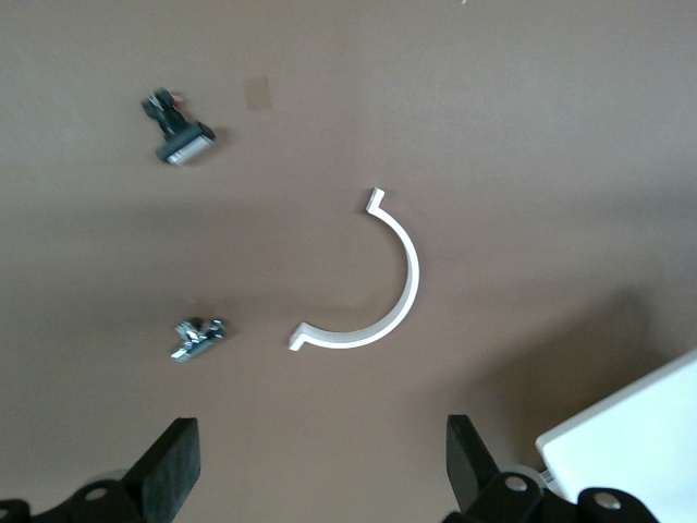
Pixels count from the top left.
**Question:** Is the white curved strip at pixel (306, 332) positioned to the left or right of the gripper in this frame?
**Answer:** Easy: left.

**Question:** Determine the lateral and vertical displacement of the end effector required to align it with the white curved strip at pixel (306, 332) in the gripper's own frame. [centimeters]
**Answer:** Shift 3.9 centimeters to the left and 3.5 centimeters down.

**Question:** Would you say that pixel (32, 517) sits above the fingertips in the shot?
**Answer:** No.

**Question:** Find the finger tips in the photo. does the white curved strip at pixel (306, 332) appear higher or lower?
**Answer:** In the photo, the white curved strip at pixel (306, 332) appears higher than the finger tips.

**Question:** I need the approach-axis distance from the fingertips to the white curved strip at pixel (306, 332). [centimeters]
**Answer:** Still 28.7 centimeters.

